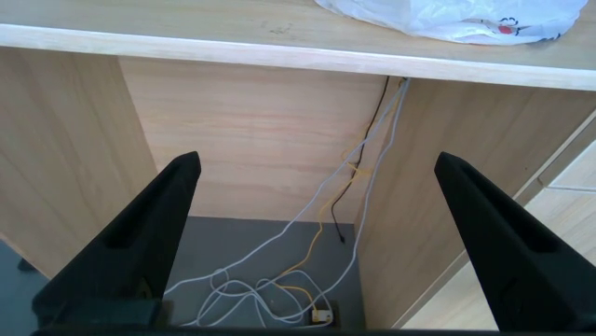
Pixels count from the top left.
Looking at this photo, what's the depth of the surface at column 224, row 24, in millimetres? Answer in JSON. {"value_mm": 282}
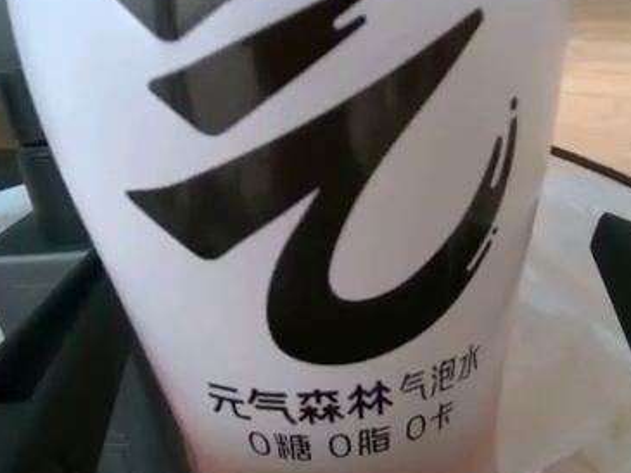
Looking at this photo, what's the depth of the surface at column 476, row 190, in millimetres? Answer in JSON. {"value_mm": 60}
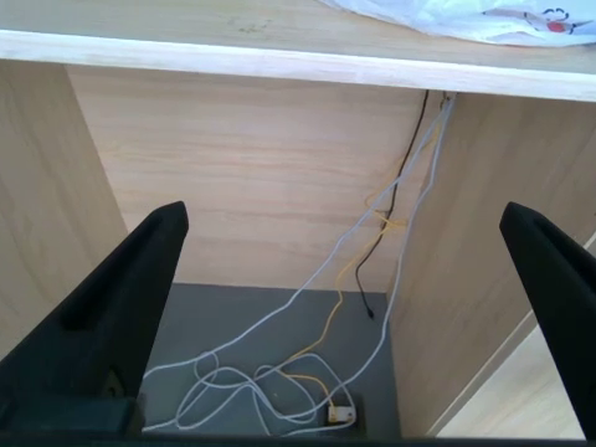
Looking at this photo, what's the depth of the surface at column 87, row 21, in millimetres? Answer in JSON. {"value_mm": 289}
